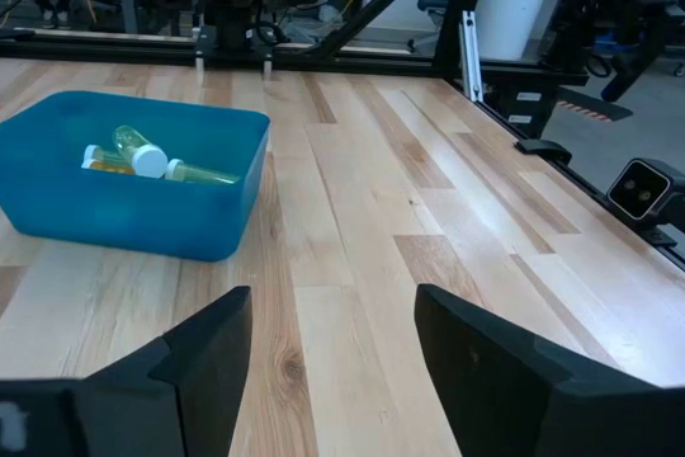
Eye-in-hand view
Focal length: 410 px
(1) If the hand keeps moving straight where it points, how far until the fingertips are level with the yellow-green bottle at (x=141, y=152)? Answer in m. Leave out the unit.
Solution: 0.211
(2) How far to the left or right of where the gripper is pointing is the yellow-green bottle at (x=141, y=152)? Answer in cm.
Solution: left by 13.0
